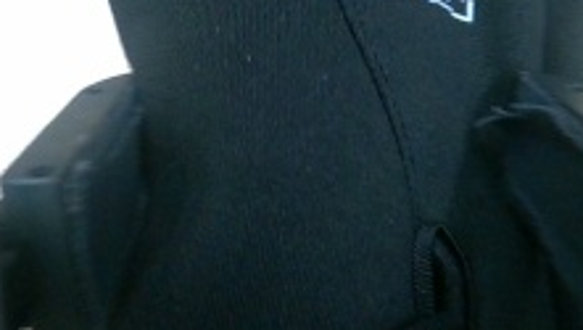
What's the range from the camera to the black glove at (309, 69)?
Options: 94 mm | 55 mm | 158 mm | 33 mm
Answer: 94 mm
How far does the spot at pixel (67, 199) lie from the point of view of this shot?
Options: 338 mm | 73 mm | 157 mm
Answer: 73 mm
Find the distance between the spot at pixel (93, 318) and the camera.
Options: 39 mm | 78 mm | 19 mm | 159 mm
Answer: 78 mm
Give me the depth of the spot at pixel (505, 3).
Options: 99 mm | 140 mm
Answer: 99 mm
